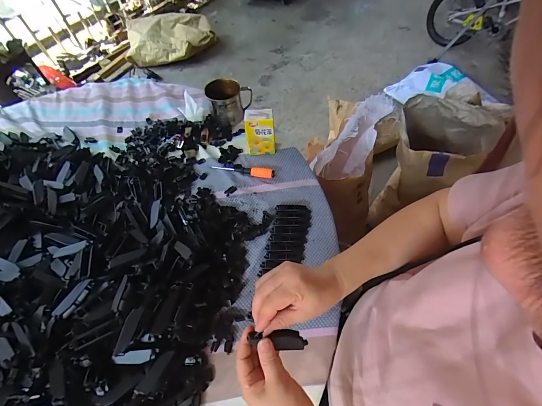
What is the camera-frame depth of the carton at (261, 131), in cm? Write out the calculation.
Edges: (258, 109), (260, 154)
True size parallel to the image plane ~ 10.8 cm
Size in pixels = sqrt((260 - 258)**2 + (154 - 109)**2) = 45 px
Focal length ~ 290 px
Distance = focal length * true size / size in pixels = 290 * 10.8 / 45 = 69.6 cm
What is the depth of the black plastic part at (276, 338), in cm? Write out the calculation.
Edges: (249, 343), (307, 340)
True size parallel to the image plane ~ 7.1 cm
Size in pixels = sqrt((307 - 249)**2 + (343 - 340)**2) = 58 px
Distance = focal length * true size / size in pixels = 290 * 7.1 / 58 = 35.5 cm
